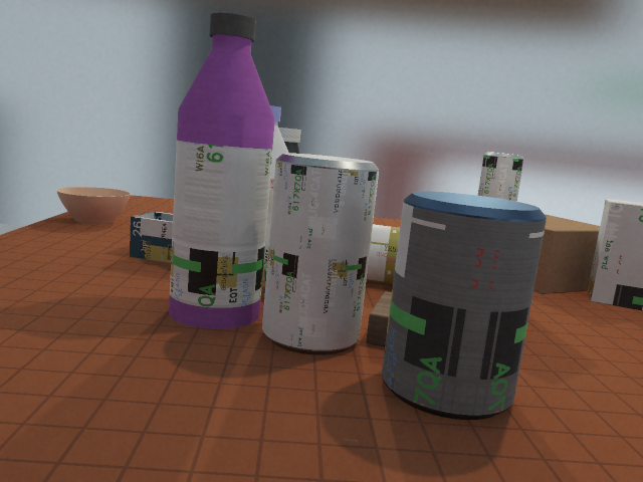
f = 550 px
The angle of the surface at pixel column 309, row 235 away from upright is 0 degrees.
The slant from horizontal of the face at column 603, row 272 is 89 degrees.
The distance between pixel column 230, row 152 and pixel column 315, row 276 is 97 mm.
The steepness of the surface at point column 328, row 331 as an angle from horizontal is 90 degrees.
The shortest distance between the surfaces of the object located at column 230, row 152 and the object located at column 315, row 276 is 12 mm.
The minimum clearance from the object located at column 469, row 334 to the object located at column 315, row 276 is 30 mm.
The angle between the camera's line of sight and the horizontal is 11 degrees.
